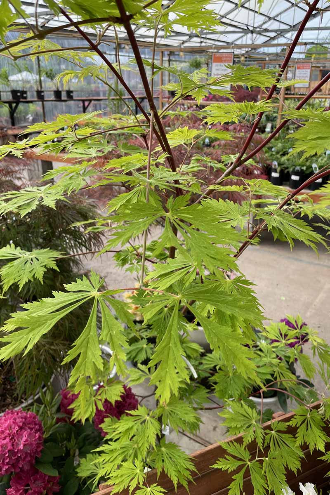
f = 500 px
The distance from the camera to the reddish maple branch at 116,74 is 118 centimeters.
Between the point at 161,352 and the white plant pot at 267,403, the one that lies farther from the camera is the white plant pot at 267,403.
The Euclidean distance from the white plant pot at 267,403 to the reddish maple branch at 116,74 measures 159 centimeters.
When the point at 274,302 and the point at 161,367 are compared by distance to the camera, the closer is the point at 161,367.
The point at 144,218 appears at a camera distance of 110 centimeters.
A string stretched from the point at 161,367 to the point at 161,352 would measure 3 centimeters.
